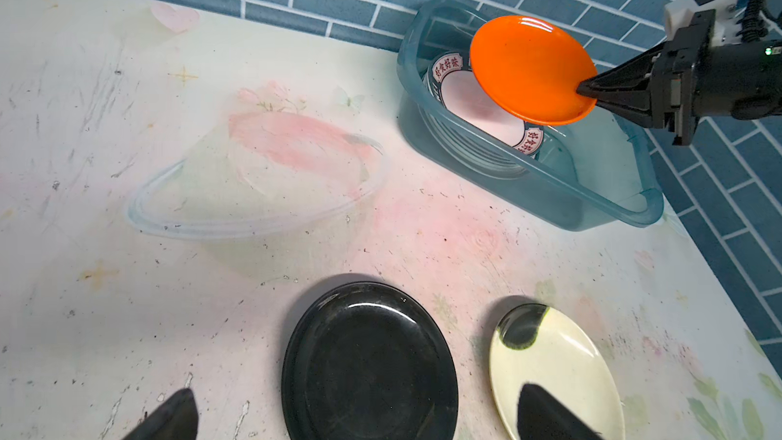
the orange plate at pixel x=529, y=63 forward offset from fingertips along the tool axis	35.2 cm.
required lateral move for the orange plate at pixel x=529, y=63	Right.
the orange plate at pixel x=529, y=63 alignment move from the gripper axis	20.9 cm to the right; 6.1 cm up.
